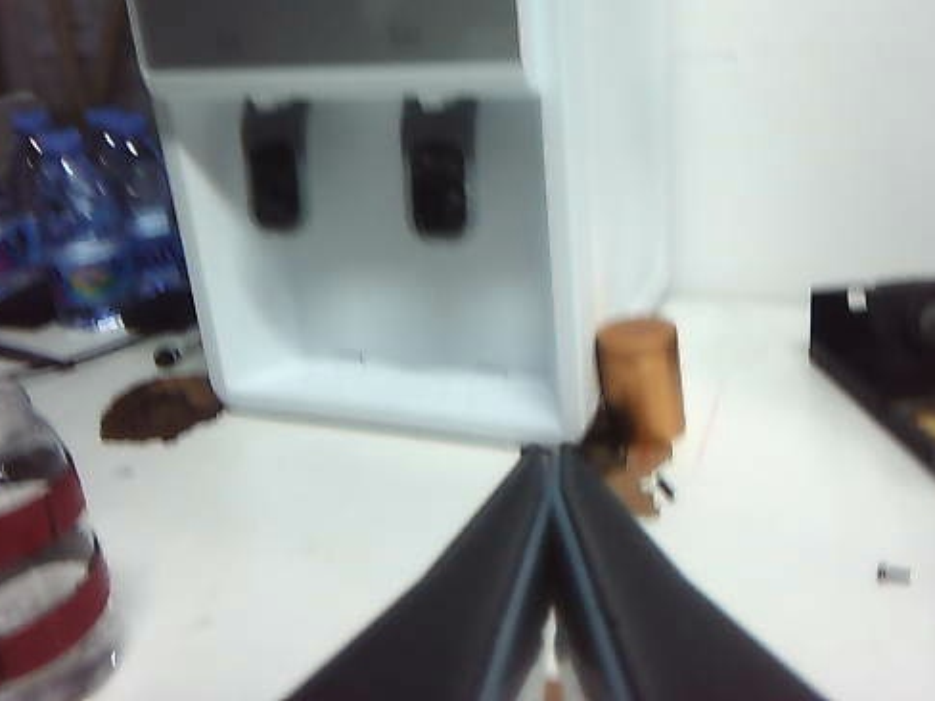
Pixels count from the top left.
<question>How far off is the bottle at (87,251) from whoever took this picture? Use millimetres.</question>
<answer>approximately 714 millimeters</answer>
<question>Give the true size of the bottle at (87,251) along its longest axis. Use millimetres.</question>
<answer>approximately 167 millimeters</answer>
